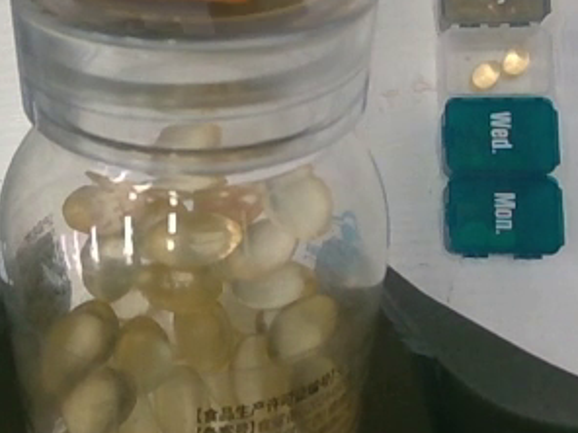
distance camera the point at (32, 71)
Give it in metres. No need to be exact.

0.07 m

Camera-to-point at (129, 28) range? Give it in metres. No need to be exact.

0.07 m

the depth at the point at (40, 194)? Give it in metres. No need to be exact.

0.08 m

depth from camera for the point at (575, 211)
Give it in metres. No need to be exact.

0.30 m

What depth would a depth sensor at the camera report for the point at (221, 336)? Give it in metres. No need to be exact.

0.08 m

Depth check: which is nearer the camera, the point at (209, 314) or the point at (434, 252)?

The point at (209, 314)

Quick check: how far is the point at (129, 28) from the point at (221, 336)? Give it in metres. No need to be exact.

0.03 m

